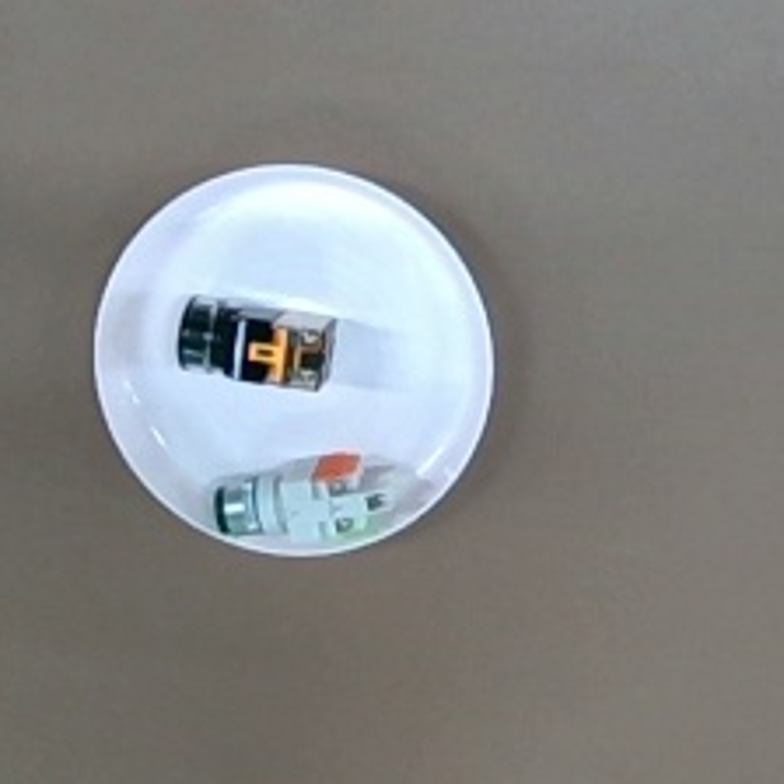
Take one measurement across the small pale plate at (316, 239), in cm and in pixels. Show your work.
Actual size ≈ 18.2 cm
Edge pixels: (96, 360), (491, 360)
Size in the image = 491 - 96 = 395 px
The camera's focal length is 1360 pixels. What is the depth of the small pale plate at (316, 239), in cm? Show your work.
Depth = focal length · actual size / size in the image = 1360 · 18.2 / 395 = 62.7 cm
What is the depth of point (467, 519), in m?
0.66
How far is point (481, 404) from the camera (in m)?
0.63
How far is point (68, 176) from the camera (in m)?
0.63
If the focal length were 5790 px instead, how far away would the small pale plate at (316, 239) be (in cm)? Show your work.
Depth = focal length · actual size / size in the image = 5790 · 18.2 / 395 = 266.8 cm
